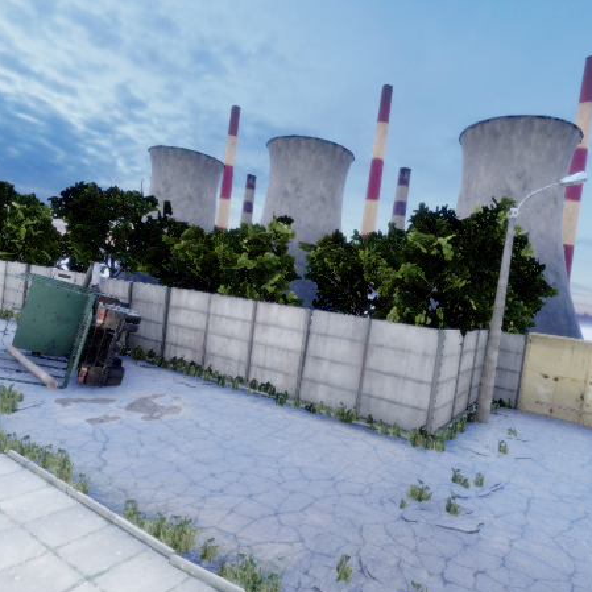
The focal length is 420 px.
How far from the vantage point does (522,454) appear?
518 inches

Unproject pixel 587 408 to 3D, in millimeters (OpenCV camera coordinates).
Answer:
(13533, 5238, 18261)

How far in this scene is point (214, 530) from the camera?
7.50 metres

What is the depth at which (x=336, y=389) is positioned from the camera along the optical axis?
639 inches

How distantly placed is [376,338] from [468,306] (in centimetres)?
382

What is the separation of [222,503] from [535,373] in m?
17.3

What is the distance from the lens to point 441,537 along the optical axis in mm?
7900

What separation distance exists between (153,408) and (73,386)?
11.6ft

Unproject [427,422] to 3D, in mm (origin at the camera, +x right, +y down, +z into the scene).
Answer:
(4574, 4402, 14019)

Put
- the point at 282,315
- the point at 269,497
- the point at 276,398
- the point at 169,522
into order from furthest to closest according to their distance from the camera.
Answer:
1. the point at 282,315
2. the point at 276,398
3. the point at 269,497
4. the point at 169,522

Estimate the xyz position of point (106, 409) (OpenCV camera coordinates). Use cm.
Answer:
(-583, 358, 1351)

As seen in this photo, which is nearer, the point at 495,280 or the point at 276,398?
the point at 276,398

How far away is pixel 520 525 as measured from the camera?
8.63 m

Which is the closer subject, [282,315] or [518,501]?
[518,501]

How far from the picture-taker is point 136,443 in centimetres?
1106

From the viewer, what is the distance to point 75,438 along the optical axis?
36.2 ft

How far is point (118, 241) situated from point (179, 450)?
2157 cm

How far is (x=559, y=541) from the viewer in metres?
8.12

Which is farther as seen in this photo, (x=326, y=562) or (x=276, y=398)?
(x=276, y=398)

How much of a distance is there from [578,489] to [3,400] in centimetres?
1618

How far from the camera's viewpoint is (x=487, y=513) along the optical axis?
903 cm

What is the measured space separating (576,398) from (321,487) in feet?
50.7

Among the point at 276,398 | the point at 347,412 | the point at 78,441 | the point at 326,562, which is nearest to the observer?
the point at 326,562
